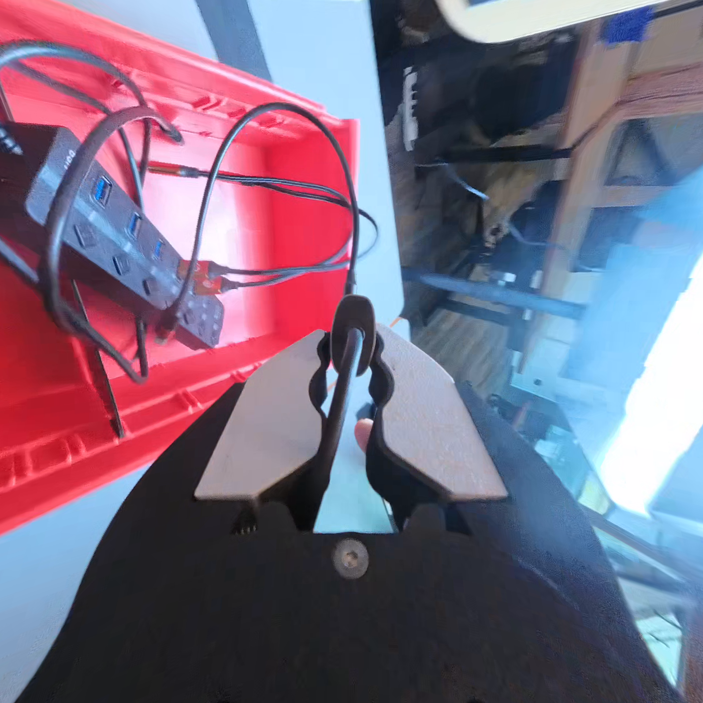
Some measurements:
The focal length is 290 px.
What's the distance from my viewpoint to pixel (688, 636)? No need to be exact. I'd estimate 3.27 m.
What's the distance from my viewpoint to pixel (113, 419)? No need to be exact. I'd estimate 0.20 m.
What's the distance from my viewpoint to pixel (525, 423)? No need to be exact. I'd estimate 3.18 m.
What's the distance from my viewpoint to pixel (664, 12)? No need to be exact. I'd estimate 1.44 m.
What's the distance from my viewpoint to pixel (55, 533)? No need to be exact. I'd estimate 0.25 m.
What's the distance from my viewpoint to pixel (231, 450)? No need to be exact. I'd estimate 0.07 m.
